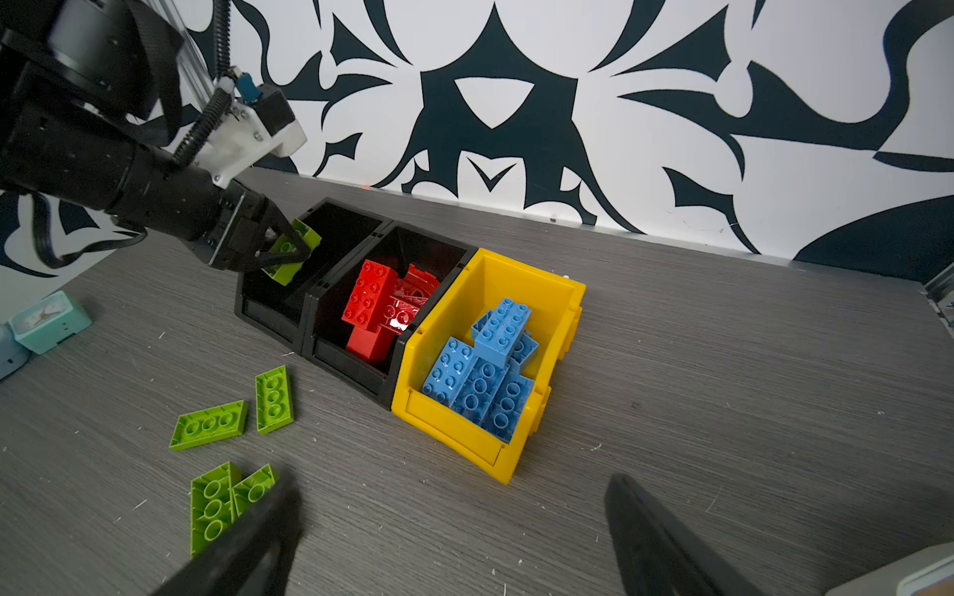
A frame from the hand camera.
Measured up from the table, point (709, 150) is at 11 centimetres.
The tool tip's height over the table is 22 centimetres.
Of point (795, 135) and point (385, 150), point (795, 135) is higher.
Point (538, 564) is 0 centimetres above the table.
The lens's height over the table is 32 centimetres.
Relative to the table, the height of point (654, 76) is 18 centimetres.
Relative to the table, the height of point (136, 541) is 0 centimetres.
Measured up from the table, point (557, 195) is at 2 centimetres.
